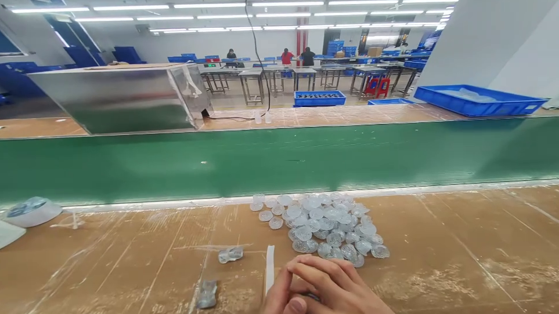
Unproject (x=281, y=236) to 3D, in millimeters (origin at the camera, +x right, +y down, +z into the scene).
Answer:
(7, 256, 445)

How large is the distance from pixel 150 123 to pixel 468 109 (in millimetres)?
1960

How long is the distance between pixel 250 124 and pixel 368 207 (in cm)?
86.3

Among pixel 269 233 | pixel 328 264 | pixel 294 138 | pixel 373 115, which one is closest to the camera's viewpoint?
pixel 328 264

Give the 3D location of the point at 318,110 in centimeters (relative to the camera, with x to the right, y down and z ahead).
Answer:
(27.2, -43.0, 125.0)

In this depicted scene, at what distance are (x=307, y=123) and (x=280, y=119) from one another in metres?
0.175

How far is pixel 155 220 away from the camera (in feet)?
1.712

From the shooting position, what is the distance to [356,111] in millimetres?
1226

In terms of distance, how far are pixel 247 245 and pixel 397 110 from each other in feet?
4.573

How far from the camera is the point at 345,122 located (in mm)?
1058

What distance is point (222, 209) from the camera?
1.751 ft

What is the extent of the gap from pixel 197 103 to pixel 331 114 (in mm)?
836

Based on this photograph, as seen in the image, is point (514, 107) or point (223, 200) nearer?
point (223, 200)

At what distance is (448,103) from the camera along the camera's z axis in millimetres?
1175

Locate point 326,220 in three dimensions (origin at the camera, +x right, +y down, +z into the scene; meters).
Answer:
(0.114, 0.205, 0.438)

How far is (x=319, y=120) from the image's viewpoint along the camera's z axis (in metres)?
1.082

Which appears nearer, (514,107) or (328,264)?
(328,264)

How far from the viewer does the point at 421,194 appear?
539 mm

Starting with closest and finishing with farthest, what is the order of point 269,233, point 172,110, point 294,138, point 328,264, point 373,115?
point 328,264, point 269,233, point 294,138, point 172,110, point 373,115

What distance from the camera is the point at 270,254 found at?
0.409m

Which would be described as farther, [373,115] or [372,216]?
[373,115]

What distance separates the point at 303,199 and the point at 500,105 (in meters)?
1.473

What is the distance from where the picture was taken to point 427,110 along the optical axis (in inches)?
48.24
